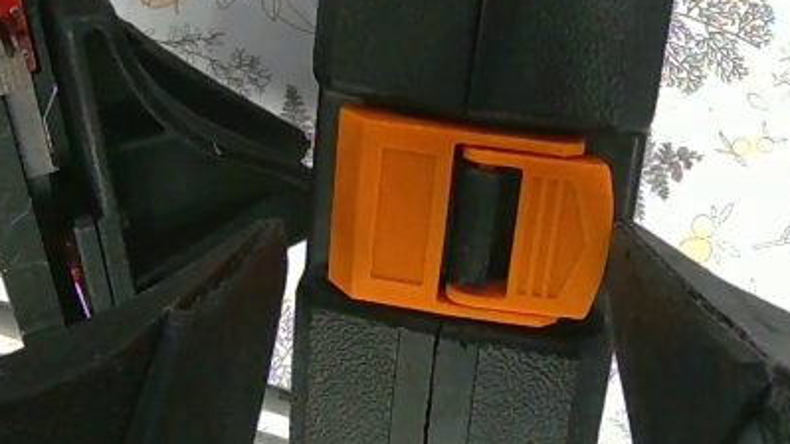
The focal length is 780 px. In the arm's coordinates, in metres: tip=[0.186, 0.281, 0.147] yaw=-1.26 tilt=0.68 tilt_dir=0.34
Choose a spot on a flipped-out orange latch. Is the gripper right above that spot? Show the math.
Flipped-out orange latch: at (396, 159)
Going straight down, the gripper lands at: (442, 240)
Gap right in the image ≈ -0.008 m
Gap up in the image ≈ 0.016 m
Image right, in the arm's axes = (cos(yaw), sin(yaw)) = (cos(-1.26), sin(-1.26)) = (0.306, -0.952)
Image up, in the arm's axes = (-sin(yaw), cos(yaw)) = (0.952, 0.306)
Move = gap right × image right + gap up × image up = -0.008 × (0.306, -0.952) + 0.016 × (0.952, 0.306) = (0.013, 0.013) m
Goal = tip + move = (0.186, 0.281) + (0.013, 0.013) = (0.199, 0.294) m
Distance to move = √(0.013² + 0.013²) = 0.018 m
Lined up (within 0.02 m)? 0.018 < 0.02, so yes
